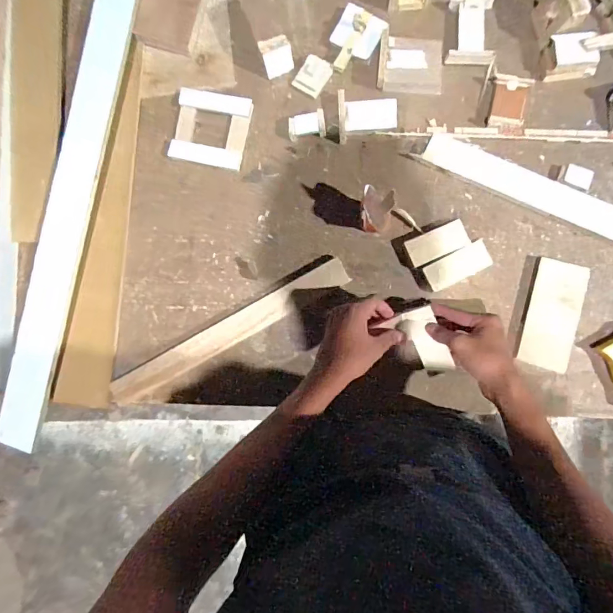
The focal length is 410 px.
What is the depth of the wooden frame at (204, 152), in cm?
64.6
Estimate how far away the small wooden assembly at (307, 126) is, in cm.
63.5
